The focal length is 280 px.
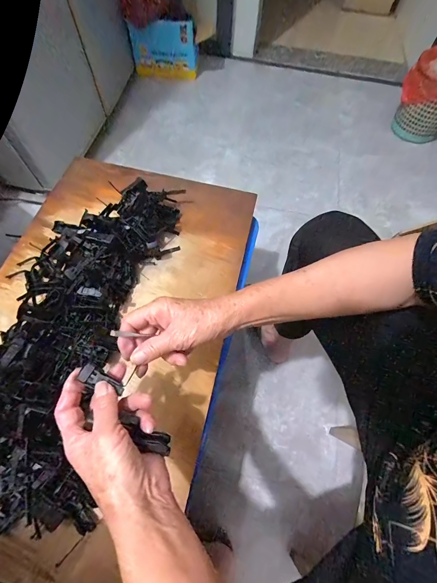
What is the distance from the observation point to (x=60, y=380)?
35.6 centimetres

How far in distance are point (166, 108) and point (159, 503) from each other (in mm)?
1363

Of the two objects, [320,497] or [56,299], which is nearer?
[56,299]

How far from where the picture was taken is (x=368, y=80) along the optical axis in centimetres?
118.1

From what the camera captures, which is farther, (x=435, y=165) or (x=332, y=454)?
(x=435, y=165)

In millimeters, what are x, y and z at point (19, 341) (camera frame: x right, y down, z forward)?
(-257, 65, 358)

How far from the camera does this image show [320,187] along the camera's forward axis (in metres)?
1.00

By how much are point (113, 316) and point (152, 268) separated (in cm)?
11.0

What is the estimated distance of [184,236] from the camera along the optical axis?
512 millimetres

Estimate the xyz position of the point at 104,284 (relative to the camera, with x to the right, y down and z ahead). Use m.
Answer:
(-0.175, -0.010, 0.425)

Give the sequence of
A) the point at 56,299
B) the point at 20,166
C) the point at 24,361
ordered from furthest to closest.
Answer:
the point at 20,166, the point at 56,299, the point at 24,361

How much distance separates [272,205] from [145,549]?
3.049ft

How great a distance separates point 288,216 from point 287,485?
767mm

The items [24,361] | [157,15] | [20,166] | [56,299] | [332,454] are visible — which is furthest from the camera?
[157,15]

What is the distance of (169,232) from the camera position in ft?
1.67

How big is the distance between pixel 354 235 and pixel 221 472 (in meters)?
0.57

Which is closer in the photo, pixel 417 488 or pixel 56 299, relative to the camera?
pixel 417 488

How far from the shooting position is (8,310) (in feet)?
1.45

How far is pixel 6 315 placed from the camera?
0.44 m

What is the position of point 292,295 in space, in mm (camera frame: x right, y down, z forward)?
(81, 4, 302)

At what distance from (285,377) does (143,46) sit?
1.34 m

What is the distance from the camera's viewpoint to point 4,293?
1.481 feet

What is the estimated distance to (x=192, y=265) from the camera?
1.616 ft
